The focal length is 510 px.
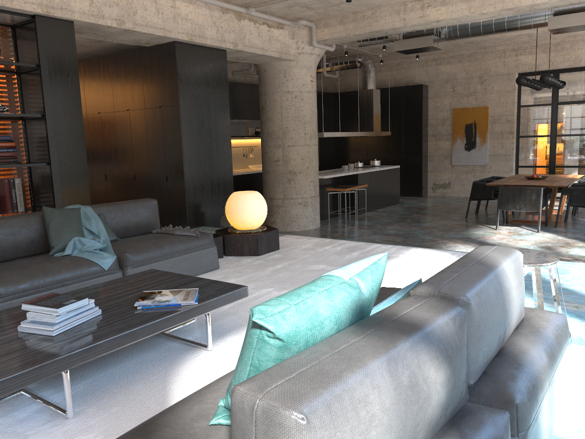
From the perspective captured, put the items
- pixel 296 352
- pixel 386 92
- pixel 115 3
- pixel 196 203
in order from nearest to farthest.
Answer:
pixel 296 352 → pixel 115 3 → pixel 196 203 → pixel 386 92

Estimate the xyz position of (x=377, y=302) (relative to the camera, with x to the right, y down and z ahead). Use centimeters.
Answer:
(42, 41, 248)

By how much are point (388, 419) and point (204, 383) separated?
1.54m

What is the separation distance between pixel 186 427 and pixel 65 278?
251cm

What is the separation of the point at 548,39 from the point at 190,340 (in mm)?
12114

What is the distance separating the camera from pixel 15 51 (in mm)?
5673

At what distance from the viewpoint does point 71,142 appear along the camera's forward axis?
18.5 feet

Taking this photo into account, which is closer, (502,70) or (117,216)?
(117,216)

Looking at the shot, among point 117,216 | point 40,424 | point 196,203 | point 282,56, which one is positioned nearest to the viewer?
point 40,424

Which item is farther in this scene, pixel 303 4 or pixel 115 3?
pixel 303 4

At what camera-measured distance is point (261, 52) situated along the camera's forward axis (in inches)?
317

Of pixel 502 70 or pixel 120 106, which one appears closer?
pixel 120 106

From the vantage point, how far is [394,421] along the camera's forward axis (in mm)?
1159

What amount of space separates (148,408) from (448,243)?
6.34 metres

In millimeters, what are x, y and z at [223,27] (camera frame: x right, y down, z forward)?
(-994, -2777, 7319)

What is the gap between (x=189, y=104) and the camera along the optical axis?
7.05 metres

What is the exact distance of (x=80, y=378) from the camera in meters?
2.60

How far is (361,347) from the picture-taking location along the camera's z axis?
122 centimetres

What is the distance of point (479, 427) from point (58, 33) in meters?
5.64

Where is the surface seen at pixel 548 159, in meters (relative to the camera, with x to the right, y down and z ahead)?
(6.34, -1.49, 12.55)

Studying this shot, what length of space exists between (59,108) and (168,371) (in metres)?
3.95

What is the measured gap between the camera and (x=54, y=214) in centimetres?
399

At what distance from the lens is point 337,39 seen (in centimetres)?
859
